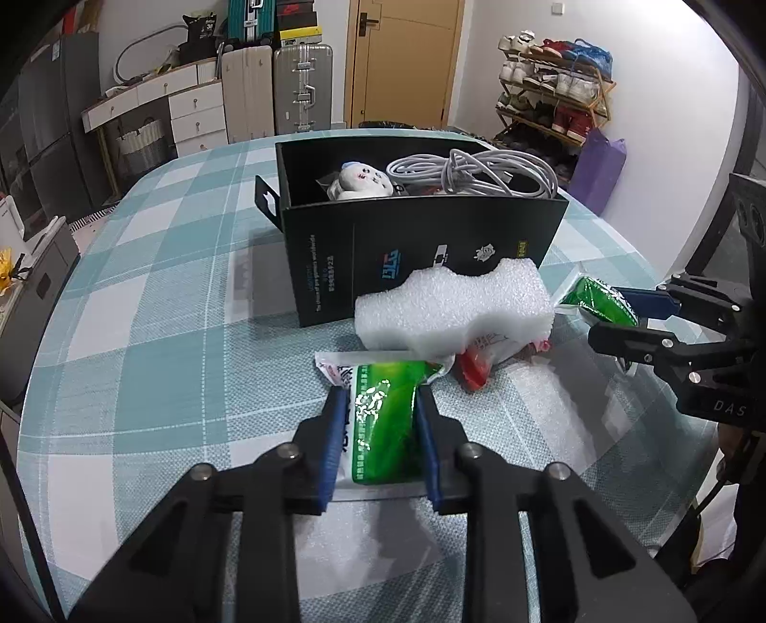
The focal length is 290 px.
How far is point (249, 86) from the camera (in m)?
1.16
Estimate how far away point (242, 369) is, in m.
0.14
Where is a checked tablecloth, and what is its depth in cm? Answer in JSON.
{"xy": [158, 336], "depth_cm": 14.7}
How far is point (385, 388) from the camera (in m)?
0.12
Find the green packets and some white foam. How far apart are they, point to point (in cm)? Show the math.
Green packets: at (383, 422), depth ~ 11.3 cm
White foam: at (455, 307), depth ~ 12.8 cm
Gap in the image plane ~ 5.6 cm
Depth gap = 12.8 - 11.3 = 1.5 cm
Straight-line distance = sqrt(gap in the image plane**2 + depth gap**2) = sqrt(5.6**2 + 1.5**2) = 5.8 cm
